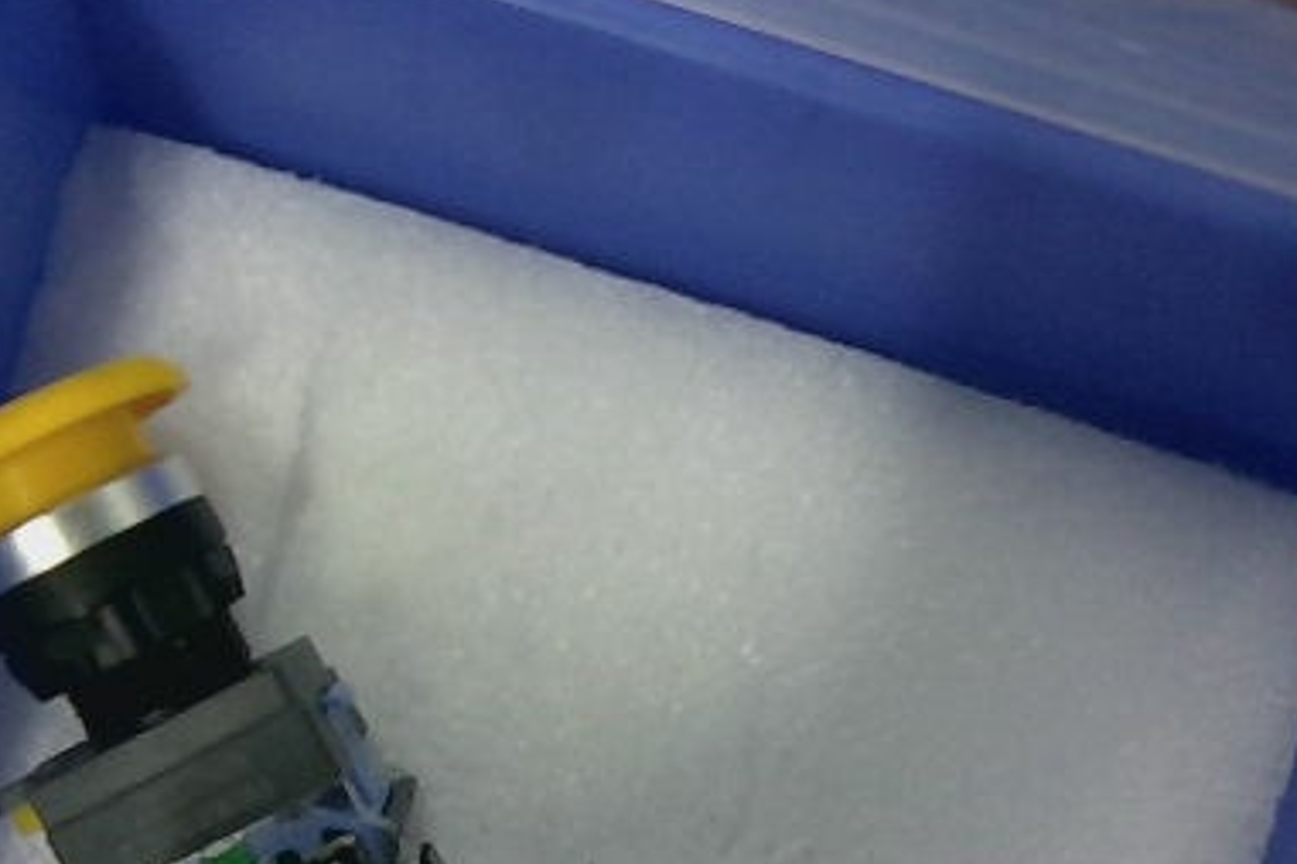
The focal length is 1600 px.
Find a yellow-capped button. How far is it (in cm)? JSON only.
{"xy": [66, 438], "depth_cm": 18.7}
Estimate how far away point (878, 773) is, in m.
0.226
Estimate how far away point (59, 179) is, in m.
0.218
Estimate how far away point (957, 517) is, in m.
0.224
